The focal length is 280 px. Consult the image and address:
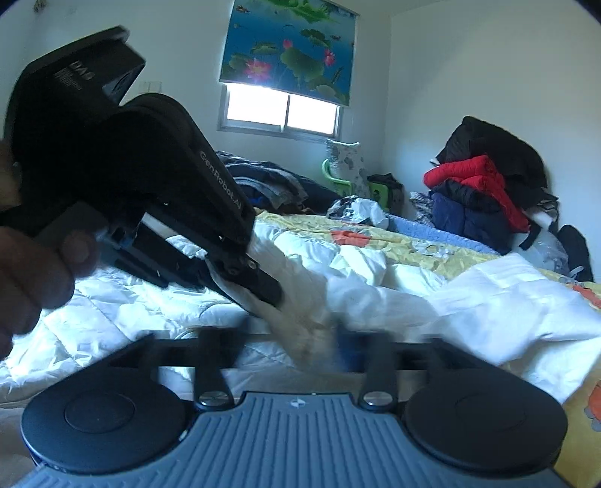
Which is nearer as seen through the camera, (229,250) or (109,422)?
(109,422)

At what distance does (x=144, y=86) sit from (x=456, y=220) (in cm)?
216.6

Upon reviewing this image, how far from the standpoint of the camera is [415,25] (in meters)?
1.969

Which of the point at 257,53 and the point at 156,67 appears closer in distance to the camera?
the point at 156,67

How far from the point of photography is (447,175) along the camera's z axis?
141.0cm

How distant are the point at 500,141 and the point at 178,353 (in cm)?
180.3

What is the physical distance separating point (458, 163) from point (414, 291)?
141.4cm

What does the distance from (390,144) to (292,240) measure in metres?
2.599

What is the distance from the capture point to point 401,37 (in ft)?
7.107

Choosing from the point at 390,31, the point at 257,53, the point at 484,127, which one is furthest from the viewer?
the point at 390,31

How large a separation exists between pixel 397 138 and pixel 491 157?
4.544 ft

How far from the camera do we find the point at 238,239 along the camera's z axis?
0.130m

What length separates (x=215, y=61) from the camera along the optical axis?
1686mm

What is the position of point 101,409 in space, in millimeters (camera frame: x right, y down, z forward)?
(-43, 35, 43)

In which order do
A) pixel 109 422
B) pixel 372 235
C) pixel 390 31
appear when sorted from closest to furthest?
1. pixel 109 422
2. pixel 372 235
3. pixel 390 31

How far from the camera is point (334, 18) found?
195.0cm

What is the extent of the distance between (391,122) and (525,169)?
1.615 meters

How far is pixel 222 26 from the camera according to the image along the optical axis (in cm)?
158.7

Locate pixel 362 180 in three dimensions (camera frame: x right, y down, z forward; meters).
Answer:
(0.525, -0.576, 2.158)

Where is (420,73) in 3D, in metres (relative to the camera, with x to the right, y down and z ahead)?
(1.173, -1.705, 2.076)

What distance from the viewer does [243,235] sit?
12.8 centimetres

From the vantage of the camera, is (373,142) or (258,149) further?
(373,142)

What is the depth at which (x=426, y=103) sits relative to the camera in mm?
2077
